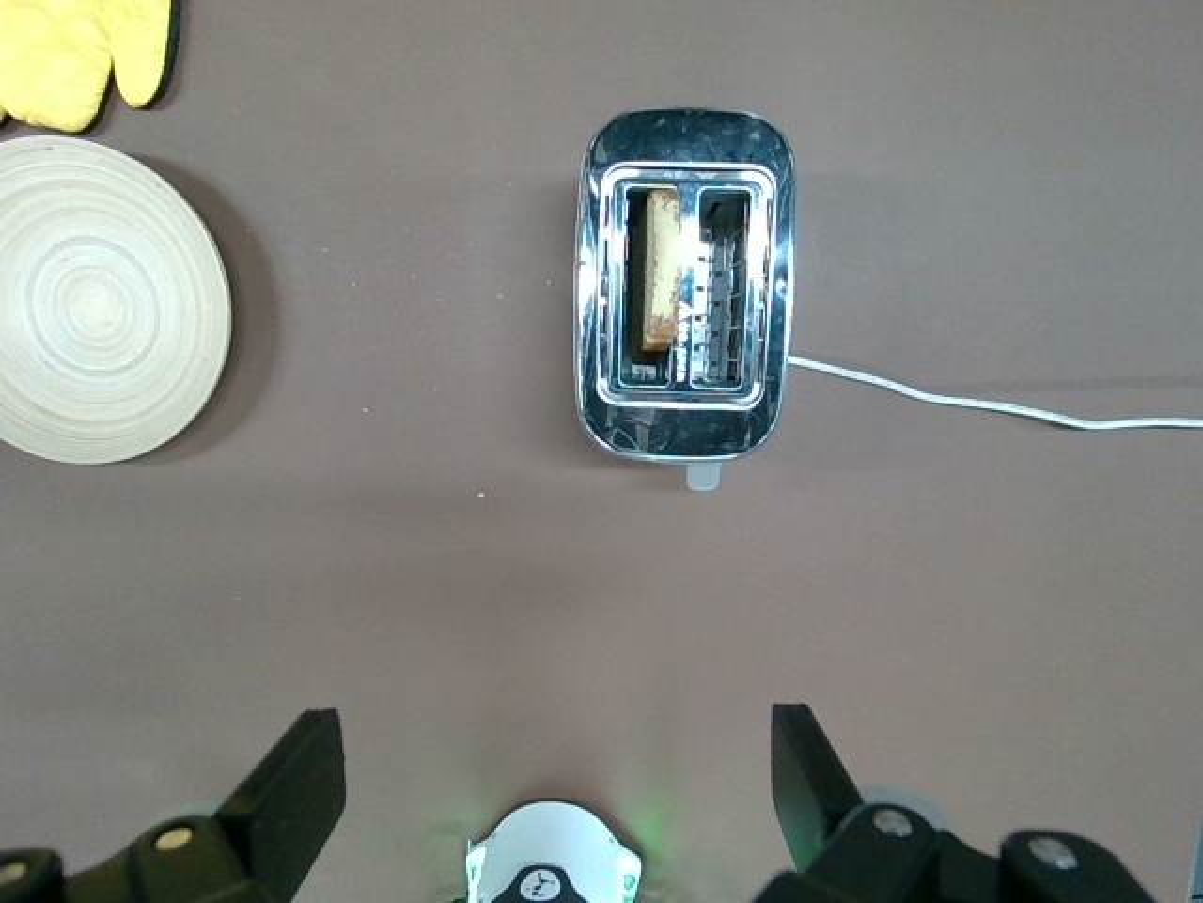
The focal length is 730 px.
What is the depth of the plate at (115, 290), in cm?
69.7
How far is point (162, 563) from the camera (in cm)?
75.6
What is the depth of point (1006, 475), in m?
0.704
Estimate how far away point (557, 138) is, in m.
0.676
